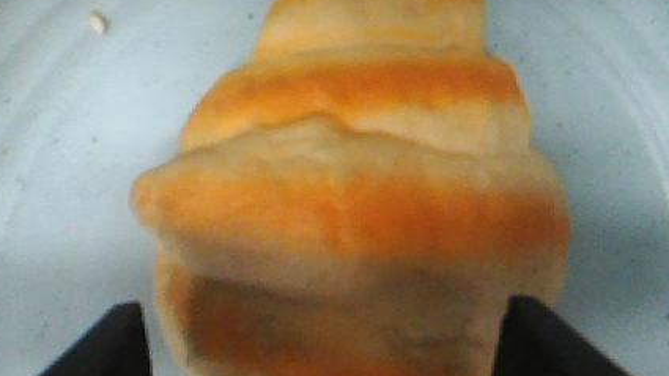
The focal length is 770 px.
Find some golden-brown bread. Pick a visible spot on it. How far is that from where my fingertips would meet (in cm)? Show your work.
Where the fingertips would meet: at (339, 358), depth ≈ 11.7 cm
Golden-brown bread: at (354, 205), depth ≈ 12.6 cm
Forward = object depth − fingertip depth = 12.6 − 11.7 = 0.9 cm
Right of the fingertips ≈ 0.3 cm
Down from the fingertips ≈ -2.3 cm
Straight-line distance = √(forward² + right² + down²) = √(0.9² + 0.3² + (-2.3)²) = 2.5 cm
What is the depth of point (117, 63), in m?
0.165
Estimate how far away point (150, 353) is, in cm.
10.7
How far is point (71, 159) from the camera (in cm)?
16.3
